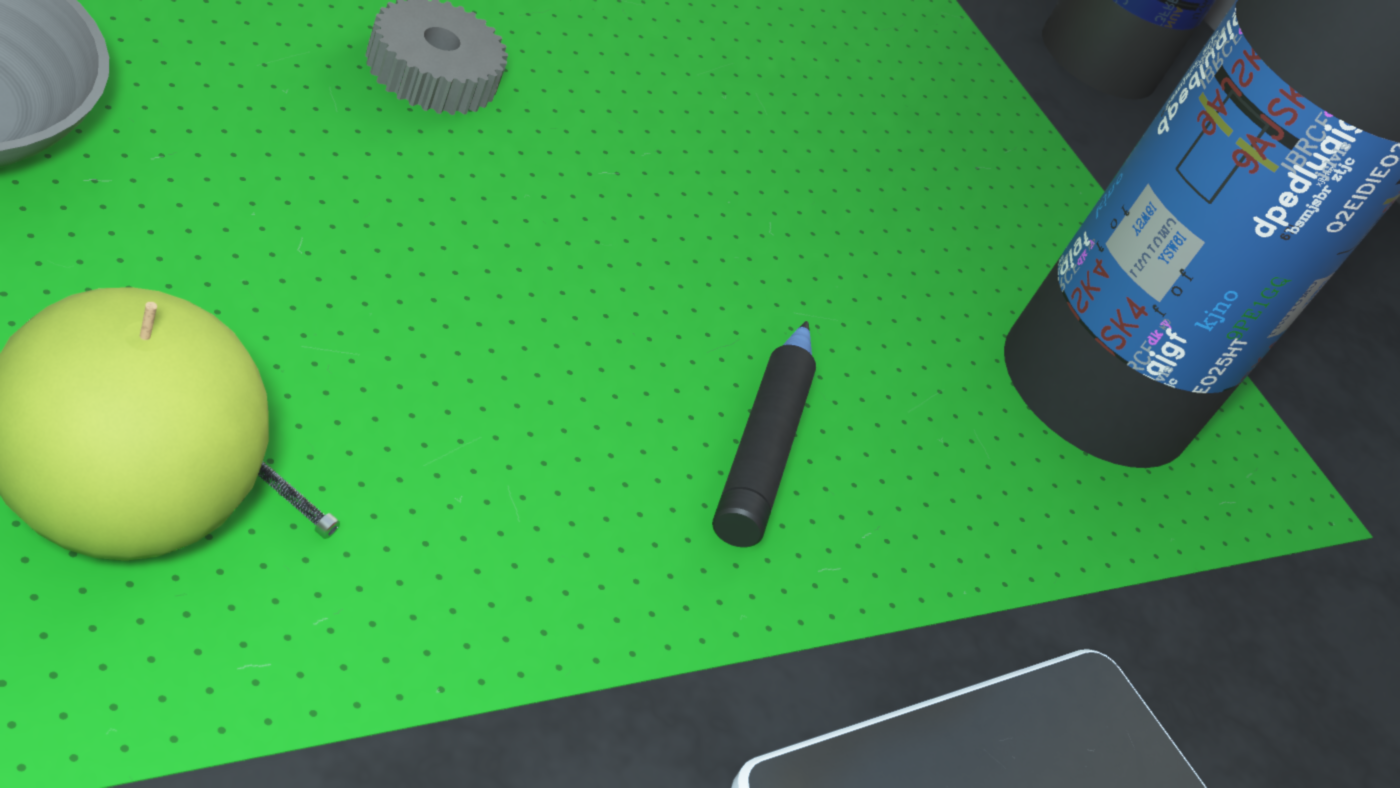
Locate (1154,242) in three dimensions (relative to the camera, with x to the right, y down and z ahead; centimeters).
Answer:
(14.5, -4.8, 54.8)

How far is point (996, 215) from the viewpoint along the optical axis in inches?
26.76

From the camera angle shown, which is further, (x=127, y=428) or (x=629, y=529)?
(x=629, y=529)

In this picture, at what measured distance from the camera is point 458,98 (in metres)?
0.59

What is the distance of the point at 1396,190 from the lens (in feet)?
1.72

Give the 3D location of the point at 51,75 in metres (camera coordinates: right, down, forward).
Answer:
(-0.197, -0.097, 0.521)

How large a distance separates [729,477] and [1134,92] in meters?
0.37

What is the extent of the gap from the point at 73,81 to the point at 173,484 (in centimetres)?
18.0

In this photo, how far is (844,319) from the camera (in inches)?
23.59

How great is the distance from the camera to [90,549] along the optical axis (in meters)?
0.40

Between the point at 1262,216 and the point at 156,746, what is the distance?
35.1 centimetres

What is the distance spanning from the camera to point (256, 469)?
41.7 cm

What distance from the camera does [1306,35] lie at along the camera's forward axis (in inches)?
19.43

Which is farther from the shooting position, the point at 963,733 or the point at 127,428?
the point at 963,733

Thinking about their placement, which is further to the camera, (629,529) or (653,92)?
(653,92)

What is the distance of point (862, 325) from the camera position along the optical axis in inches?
23.64

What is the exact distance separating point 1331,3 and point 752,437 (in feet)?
0.68
